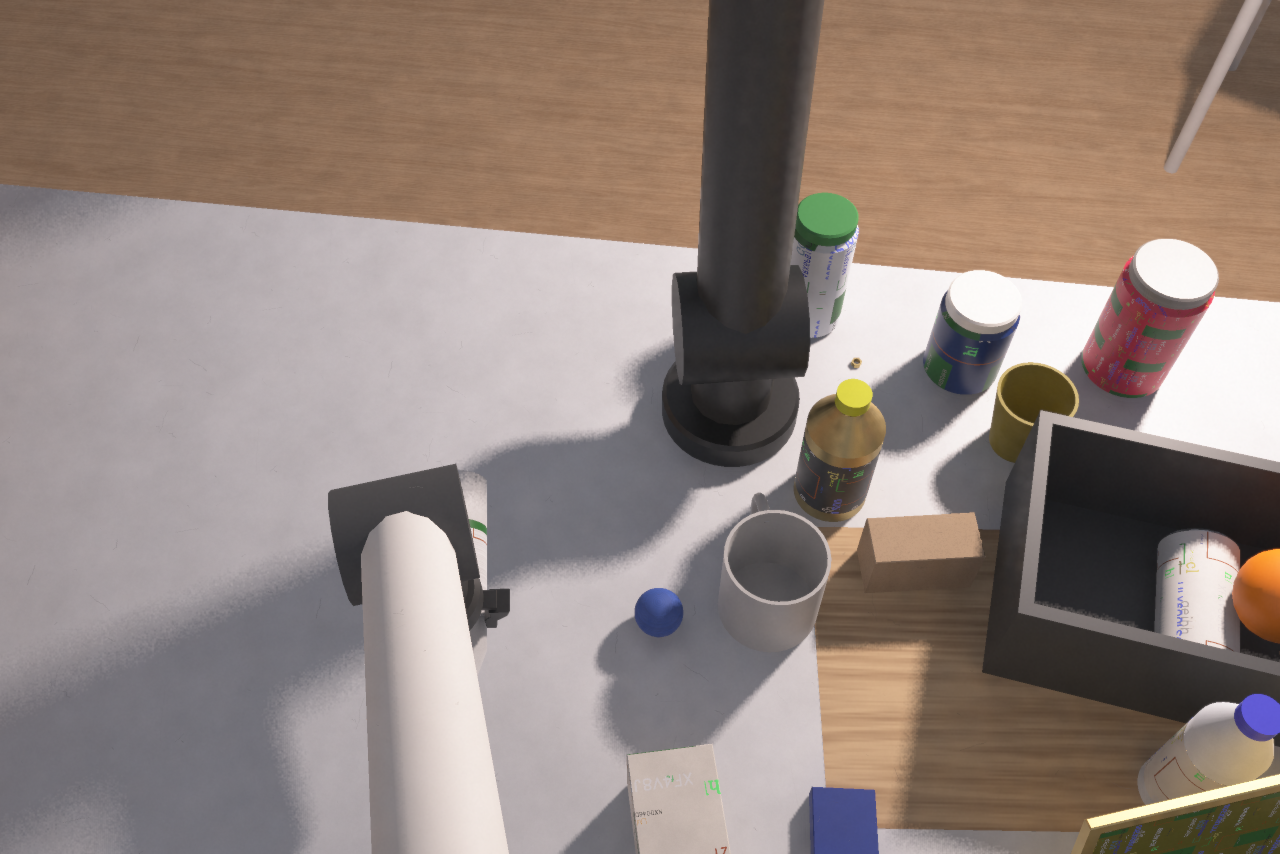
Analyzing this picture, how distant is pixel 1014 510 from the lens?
3.490ft

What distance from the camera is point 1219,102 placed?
2595mm

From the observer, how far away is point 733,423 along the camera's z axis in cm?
114.1

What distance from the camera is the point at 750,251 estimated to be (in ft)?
3.13

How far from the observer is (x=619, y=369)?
4.013 feet

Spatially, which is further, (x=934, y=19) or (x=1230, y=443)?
(x=934, y=19)

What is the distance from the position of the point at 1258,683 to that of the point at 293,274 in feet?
3.26

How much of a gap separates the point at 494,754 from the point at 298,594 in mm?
237

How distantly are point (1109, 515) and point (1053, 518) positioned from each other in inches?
2.09

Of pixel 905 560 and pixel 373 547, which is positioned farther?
pixel 905 560

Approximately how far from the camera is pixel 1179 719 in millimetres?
1012

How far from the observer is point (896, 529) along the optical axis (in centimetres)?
105.1

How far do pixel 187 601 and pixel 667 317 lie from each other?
21.41 inches

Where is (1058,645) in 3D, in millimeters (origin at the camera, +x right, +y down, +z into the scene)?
(336, 175, 966)

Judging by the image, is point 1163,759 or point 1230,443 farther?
point 1230,443

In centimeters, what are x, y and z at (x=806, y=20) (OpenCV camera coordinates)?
(11.1, -27.1, 80.3)

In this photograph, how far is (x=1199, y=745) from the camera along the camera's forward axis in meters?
0.88
